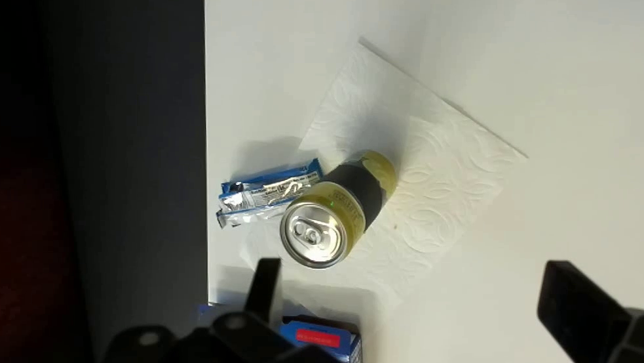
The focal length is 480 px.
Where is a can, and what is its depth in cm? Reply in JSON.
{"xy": [331, 214], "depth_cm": 33.7}
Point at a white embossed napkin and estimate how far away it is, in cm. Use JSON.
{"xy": [383, 115], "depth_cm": 44.1}
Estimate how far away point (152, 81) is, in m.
0.772
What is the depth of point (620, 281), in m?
0.423
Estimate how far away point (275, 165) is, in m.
0.505
